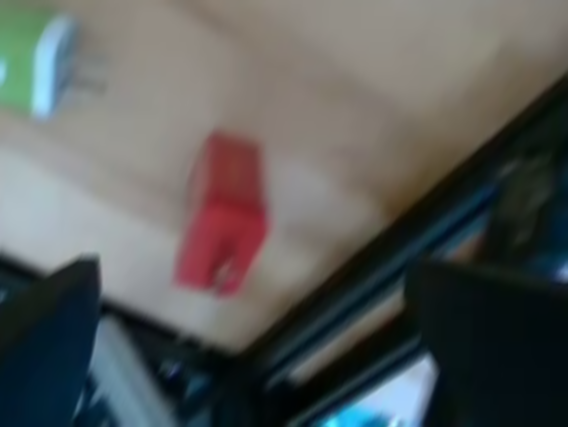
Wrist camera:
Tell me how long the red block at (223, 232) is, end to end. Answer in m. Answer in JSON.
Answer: {"answer_m": 0.070}
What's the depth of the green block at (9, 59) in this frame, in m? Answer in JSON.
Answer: {"answer_m": 0.188}
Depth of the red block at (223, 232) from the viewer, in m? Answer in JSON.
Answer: {"answer_m": 0.212}
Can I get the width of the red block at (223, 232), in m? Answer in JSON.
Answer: {"answer_m": 0.031}
